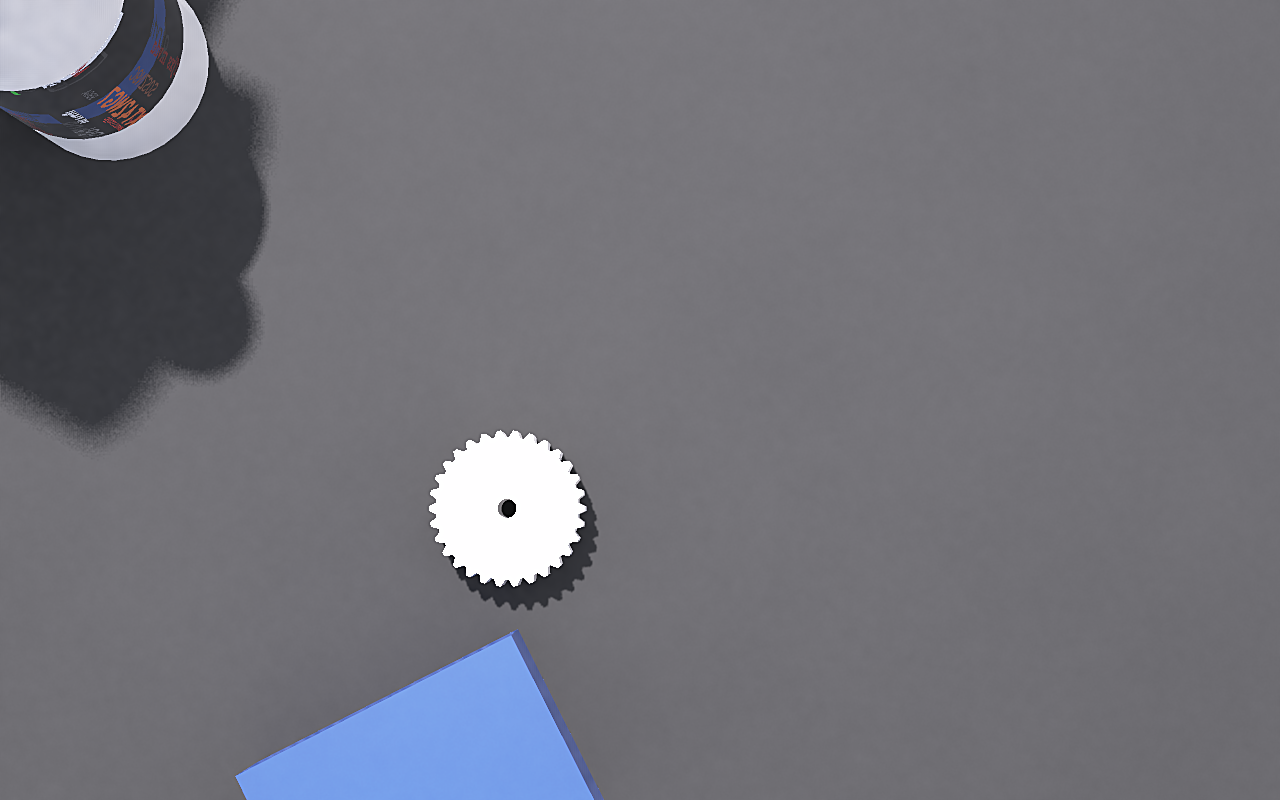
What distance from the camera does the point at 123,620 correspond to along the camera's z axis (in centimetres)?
70.7

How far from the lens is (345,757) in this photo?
0.666m

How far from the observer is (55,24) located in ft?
1.869

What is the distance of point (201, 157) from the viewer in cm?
71.4

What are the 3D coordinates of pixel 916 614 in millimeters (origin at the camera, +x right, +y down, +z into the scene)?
(84, 65, 708)

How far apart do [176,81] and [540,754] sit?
222 mm

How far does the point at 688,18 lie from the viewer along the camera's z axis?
0.717 meters

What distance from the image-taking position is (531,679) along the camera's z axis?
0.668m

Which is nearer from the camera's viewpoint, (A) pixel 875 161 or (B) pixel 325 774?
(B) pixel 325 774

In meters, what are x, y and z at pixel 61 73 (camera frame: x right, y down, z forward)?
(-0.148, -0.083, 0.595)

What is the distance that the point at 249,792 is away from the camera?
0.666 metres

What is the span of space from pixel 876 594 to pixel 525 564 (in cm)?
10.8

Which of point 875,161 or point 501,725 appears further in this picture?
point 875,161

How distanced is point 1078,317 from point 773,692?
0.148 meters

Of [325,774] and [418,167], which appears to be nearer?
[325,774]

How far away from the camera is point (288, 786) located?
2.184 feet

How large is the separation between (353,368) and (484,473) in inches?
2.22
